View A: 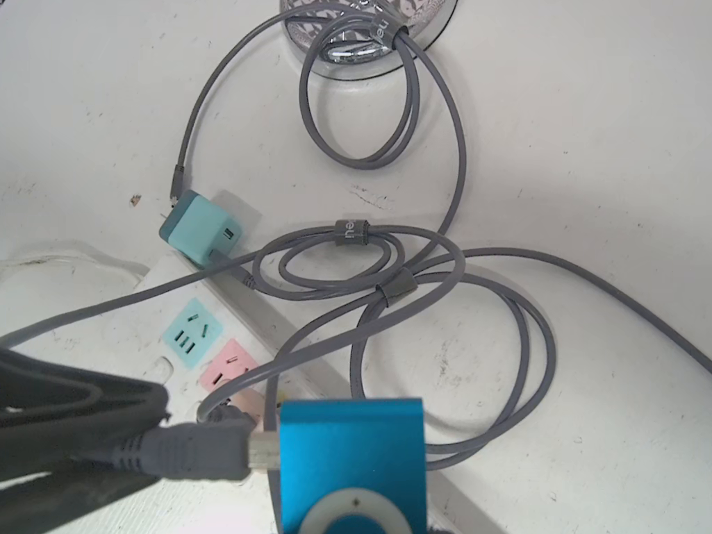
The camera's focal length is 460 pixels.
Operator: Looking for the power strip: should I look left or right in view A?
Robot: left
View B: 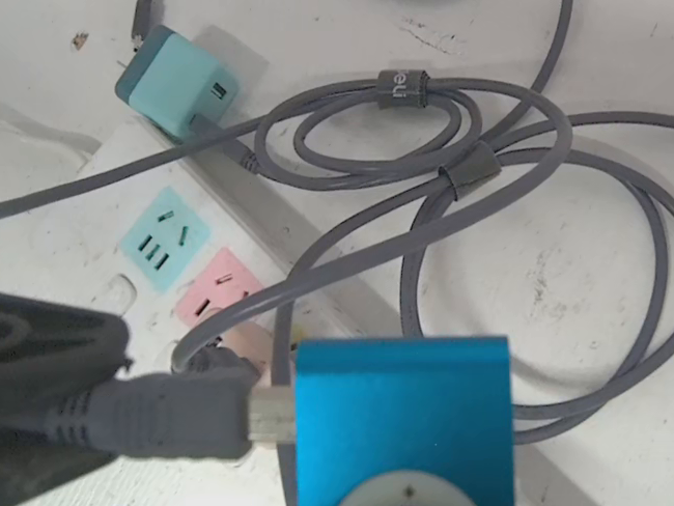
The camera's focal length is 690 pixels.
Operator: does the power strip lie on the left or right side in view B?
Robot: left
